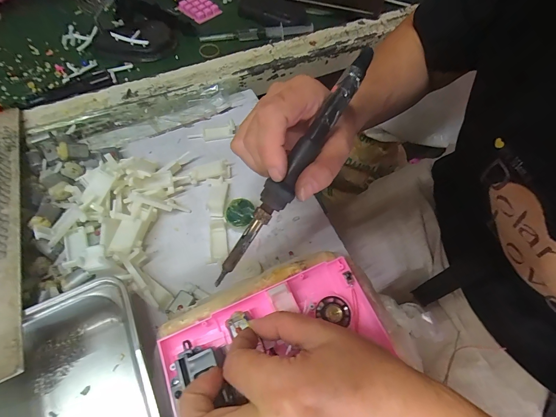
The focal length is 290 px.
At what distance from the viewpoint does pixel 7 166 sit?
0.290 m

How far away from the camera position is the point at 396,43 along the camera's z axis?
0.320m

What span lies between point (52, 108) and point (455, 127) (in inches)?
24.90

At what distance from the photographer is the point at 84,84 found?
37.9 centimetres

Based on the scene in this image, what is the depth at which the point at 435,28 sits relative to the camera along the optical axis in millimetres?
309

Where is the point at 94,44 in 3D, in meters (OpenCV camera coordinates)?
(-0.267, -0.239, 0.422)

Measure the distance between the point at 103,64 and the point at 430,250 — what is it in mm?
507

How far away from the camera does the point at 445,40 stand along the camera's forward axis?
0.317 meters

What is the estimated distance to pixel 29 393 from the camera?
0.755 ft

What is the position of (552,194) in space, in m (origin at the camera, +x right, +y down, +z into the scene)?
(0.174, -0.009, 0.183)

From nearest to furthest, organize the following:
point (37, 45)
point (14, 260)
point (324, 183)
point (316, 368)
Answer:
point (316, 368) → point (324, 183) → point (14, 260) → point (37, 45)

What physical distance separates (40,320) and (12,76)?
13.98 inches

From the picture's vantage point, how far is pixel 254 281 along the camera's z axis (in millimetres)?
244

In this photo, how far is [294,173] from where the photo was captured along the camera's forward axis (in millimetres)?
200

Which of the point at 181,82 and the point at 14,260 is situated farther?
the point at 181,82

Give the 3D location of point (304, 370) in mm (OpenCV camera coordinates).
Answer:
(14, 85, 152)

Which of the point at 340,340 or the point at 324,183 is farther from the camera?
the point at 324,183

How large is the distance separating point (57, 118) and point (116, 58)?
0.411ft

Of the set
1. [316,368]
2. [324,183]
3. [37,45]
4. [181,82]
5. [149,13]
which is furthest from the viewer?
[149,13]

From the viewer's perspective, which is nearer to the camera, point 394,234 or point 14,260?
point 14,260

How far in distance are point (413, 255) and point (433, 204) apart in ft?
0.254

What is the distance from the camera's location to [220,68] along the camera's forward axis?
1.309ft

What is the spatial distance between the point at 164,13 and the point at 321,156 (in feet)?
1.374
